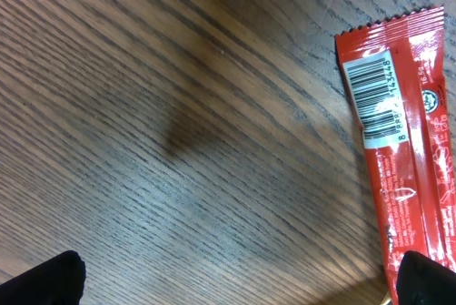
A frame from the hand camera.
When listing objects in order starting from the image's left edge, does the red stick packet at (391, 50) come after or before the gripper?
after
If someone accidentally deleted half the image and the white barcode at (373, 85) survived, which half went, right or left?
left
